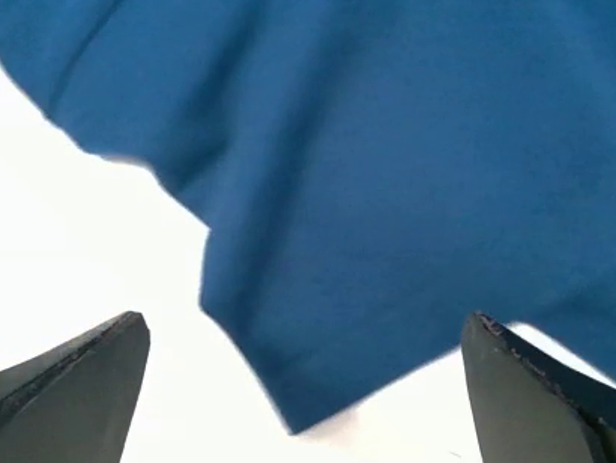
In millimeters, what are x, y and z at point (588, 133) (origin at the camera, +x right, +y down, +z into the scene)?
(88, -31, 182)

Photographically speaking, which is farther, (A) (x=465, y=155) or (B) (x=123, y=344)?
(A) (x=465, y=155)

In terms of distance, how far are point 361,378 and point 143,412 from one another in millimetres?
93

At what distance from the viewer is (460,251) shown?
196 mm

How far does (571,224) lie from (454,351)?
0.187ft

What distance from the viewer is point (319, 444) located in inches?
8.53

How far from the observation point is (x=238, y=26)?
21.1 centimetres

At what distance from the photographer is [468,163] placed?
0.194 m

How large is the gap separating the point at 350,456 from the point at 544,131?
0.132 meters

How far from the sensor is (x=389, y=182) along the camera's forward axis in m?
0.201

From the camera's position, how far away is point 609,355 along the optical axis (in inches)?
7.31

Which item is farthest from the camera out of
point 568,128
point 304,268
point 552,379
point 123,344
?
point 304,268

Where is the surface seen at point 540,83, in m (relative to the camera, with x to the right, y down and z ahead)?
(0.074, -0.047, 0.185)

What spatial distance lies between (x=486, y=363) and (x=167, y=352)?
14.3 centimetres

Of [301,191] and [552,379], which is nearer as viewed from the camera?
[552,379]

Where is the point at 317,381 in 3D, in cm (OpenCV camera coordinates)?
(0.4, 5.5, 21.4)

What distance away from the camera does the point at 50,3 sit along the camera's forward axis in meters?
0.232

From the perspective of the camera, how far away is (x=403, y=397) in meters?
0.206

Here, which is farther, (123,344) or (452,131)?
(452,131)

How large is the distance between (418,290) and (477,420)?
7.2cm

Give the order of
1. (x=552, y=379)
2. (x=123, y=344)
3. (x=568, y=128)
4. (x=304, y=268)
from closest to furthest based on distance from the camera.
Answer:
(x=552, y=379)
(x=123, y=344)
(x=568, y=128)
(x=304, y=268)

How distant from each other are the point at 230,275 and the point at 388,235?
6.1 cm

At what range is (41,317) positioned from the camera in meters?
0.248
